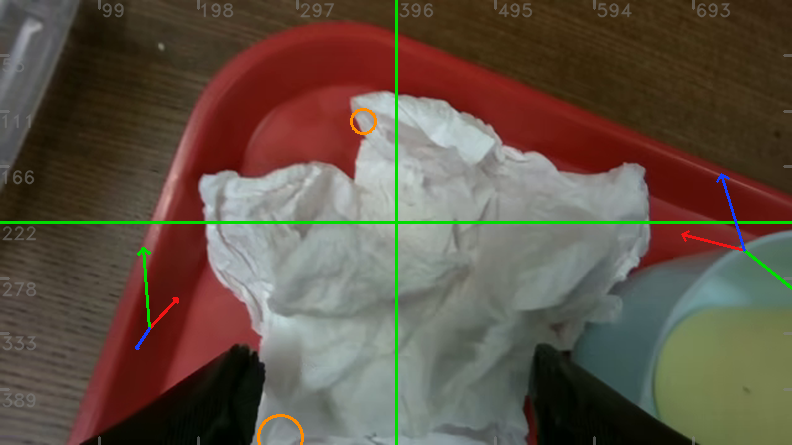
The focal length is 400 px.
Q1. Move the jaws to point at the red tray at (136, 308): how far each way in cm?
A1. About 6.8 cm to the left and 0.5 cm up.

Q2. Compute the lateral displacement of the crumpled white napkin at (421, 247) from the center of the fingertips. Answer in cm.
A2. That's 0.8 cm to the right.

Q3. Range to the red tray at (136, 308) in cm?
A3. Roughly 10.6 cm.

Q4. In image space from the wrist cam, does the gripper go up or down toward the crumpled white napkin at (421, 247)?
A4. I'd say up.

